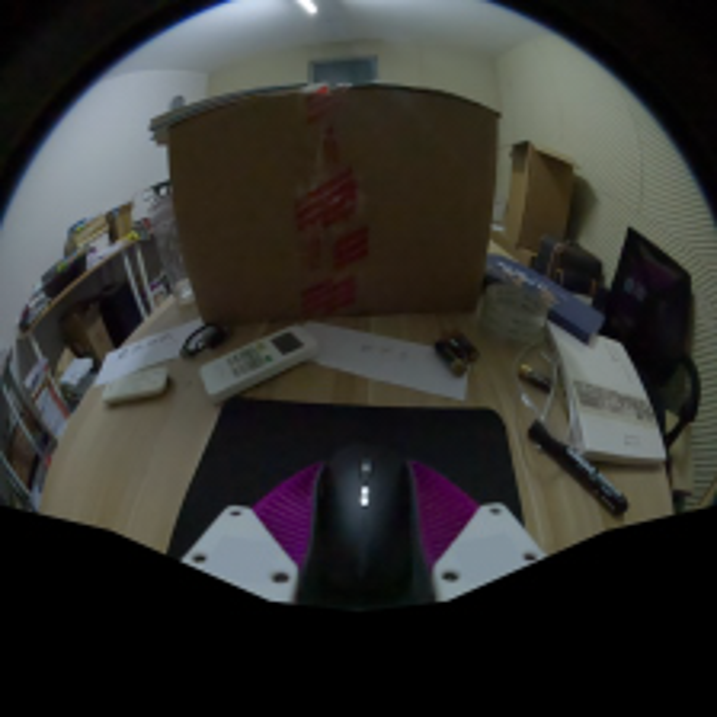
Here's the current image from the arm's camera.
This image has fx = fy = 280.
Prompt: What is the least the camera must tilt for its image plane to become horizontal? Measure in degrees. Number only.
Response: 52

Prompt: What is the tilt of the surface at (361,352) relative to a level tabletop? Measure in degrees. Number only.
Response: 1

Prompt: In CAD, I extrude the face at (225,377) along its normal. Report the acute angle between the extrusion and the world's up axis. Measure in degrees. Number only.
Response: 2

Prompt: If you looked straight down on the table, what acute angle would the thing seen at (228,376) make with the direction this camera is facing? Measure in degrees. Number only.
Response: 52

